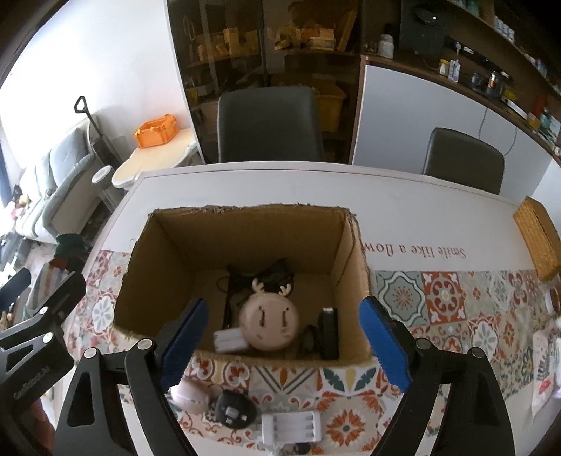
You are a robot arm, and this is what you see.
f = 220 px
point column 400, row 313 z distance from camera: 0.289 meters
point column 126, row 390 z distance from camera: 0.219 meters
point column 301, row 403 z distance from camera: 0.225 meters
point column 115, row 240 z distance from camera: 0.404 meters
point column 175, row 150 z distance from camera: 1.109 meters
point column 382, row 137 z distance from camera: 0.822 meters
